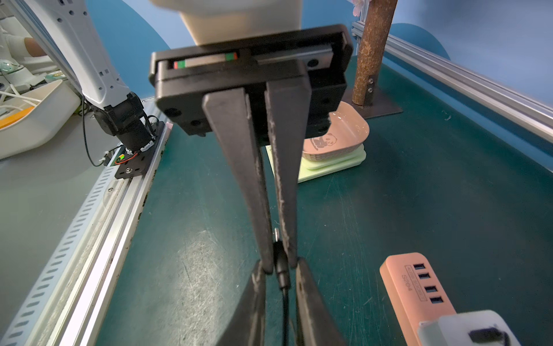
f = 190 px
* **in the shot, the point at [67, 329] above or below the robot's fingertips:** below
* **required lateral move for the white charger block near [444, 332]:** right
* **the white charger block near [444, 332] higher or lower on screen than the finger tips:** lower
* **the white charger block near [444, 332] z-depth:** 6 inches
